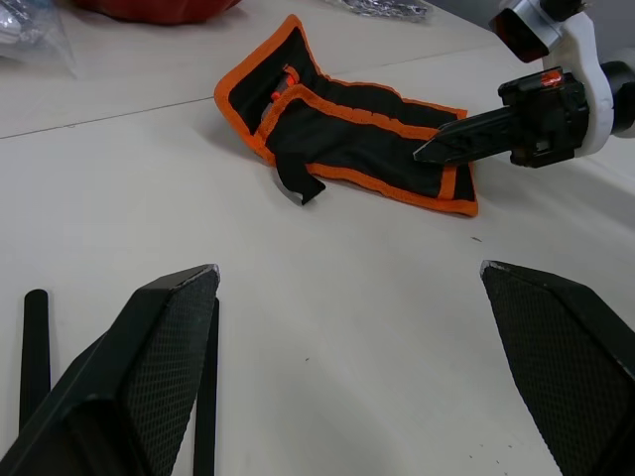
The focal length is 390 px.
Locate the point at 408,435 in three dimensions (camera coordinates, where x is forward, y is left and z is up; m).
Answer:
(0.154, -0.036, -0.078)

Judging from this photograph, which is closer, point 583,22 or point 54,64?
point 583,22

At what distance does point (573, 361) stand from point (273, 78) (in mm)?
284

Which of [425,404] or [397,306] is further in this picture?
[397,306]

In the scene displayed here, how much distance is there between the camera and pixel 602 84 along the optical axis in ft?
0.775

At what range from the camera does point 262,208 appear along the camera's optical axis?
237 millimetres

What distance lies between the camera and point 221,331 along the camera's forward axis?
173mm

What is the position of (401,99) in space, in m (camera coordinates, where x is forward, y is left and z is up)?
(0.351, -0.075, 0.125)

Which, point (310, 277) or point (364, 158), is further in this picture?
point (364, 158)

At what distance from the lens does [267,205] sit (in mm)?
239

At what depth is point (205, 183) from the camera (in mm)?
244

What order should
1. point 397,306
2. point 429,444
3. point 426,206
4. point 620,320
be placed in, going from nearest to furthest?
point 620,320 < point 429,444 < point 397,306 < point 426,206

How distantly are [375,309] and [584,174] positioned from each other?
0.290 metres

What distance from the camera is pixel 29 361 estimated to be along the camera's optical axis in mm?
147

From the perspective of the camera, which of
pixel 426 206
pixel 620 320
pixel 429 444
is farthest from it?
pixel 426 206

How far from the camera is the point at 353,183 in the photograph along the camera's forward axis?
10.84 inches

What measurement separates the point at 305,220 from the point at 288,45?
0.535ft

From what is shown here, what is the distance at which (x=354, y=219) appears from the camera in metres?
0.246

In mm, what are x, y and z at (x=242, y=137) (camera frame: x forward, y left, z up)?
(273, 53, 70)

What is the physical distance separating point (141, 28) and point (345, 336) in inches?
16.16

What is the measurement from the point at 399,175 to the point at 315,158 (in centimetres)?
6.1

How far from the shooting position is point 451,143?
27.5cm

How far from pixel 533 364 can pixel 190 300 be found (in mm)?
72
